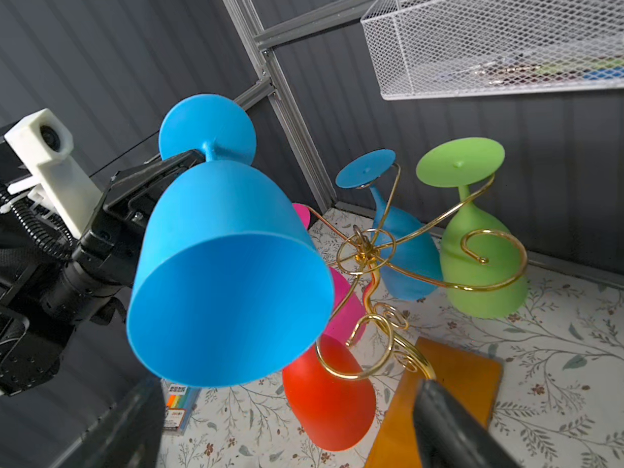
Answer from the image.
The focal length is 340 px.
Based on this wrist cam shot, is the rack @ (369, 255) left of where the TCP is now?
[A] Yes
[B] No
B
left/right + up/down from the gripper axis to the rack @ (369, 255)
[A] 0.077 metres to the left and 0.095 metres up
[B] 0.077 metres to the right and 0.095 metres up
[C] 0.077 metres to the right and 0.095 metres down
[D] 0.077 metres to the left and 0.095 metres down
C
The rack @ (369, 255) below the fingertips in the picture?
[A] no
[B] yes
A
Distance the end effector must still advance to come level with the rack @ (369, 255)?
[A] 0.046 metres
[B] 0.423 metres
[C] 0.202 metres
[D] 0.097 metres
C
